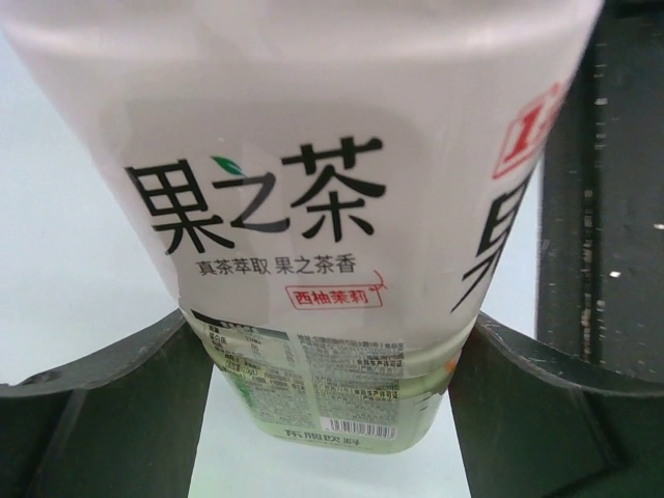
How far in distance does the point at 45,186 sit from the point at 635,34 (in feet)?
1.792

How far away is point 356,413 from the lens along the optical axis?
0.119m

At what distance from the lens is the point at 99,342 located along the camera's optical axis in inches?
13.96

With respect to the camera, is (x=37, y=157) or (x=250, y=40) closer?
(x=250, y=40)

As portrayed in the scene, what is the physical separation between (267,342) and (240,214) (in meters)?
0.041

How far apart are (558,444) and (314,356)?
0.052 meters

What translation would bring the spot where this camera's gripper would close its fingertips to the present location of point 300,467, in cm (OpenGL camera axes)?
(-2.2, -12.6, -12.0)

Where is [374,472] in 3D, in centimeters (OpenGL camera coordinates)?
(2.4, -13.9, -25.4)

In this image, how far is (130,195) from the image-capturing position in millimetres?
64

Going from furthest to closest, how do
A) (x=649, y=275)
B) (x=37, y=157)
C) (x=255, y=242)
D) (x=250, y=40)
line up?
(x=37, y=157), (x=649, y=275), (x=255, y=242), (x=250, y=40)

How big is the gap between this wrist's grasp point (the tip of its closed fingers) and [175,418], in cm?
6.5

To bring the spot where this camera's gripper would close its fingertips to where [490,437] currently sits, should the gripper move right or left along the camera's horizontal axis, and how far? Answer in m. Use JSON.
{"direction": "right", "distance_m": 0.040}

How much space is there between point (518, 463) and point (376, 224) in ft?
0.206

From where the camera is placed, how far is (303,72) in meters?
0.048

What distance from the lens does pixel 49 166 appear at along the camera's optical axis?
1.450 feet

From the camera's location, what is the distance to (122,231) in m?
0.379

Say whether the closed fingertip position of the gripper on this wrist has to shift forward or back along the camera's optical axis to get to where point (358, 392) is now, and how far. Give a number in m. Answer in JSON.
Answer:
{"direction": "back", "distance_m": 0.041}

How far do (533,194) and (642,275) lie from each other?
0.078 m

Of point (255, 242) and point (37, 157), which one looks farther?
point (37, 157)

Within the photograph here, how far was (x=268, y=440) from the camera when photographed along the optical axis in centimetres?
28.2

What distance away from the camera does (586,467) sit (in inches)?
2.56

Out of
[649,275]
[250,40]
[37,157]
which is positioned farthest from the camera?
[37,157]

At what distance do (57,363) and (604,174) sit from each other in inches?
18.17

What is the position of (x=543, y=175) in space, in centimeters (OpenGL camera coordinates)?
(13.9, 5.1, -26.9)

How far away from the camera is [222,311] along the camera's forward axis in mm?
86

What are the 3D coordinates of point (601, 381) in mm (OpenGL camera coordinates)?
(47, -23, -71)

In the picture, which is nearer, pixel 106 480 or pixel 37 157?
pixel 106 480
